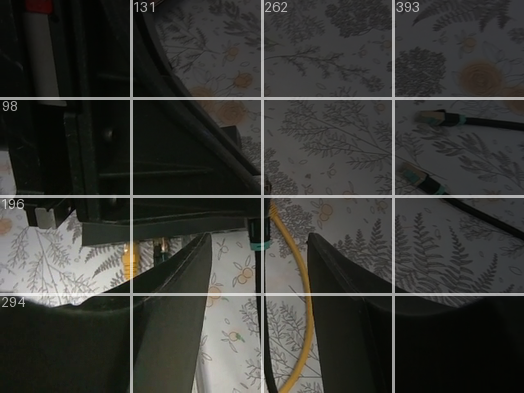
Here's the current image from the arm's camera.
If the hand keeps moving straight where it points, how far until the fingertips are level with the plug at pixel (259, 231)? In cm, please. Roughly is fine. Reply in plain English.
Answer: Roughly 2 cm ahead of the tips.
